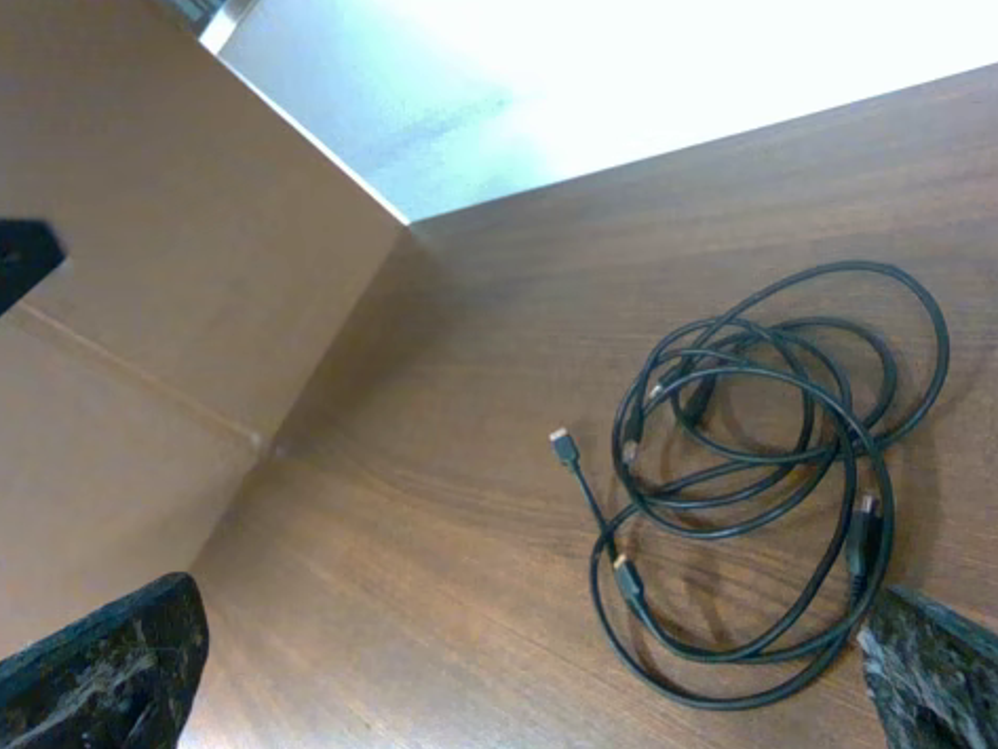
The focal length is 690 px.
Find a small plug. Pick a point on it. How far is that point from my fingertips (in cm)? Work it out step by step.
Where the fingertips would meet: pixel (539, 626), depth ≈ 9.5 cm
Small plug: pixel (868, 522), depth ≈ 34.5 cm
Forward = object depth - fingertip depth = 34.5 - 9.5 = 25.0 cm
Right of the fingertips ≈ 16.5 cm
Down from the fingertips ≈ 4.0 cm
Straight-line distance = √(forward² + right² + down²) = √(25.0² + 16.5² + 4.0²) = 30.2 cm
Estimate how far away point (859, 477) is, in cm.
37.7
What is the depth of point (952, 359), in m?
0.380
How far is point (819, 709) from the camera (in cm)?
32.6
